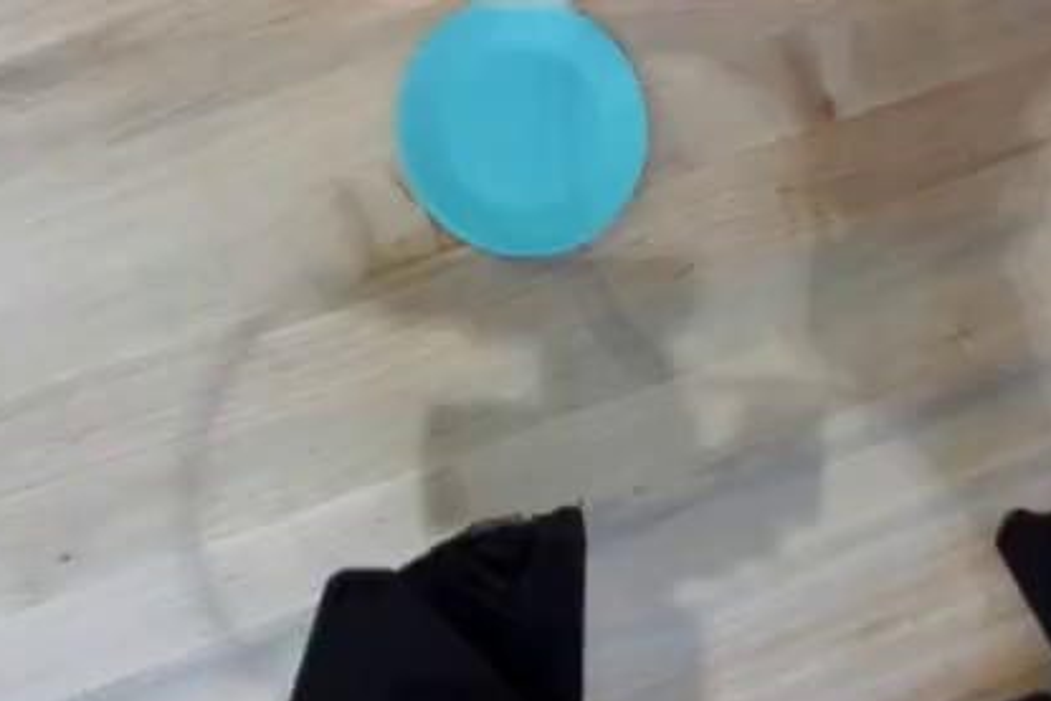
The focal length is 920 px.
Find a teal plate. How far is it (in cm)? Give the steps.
Location: (520, 127)
Edge pixels: (396, 129), (647, 129)
Size in pixels = 647 - 396 = 251 px
Real size: about 11.5 cm
Depth = focal length * real size / size in pixels = 920 * 11.5 / 251 = 42.2 cm
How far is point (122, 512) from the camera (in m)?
0.432
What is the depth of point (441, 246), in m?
0.434
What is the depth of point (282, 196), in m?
0.423
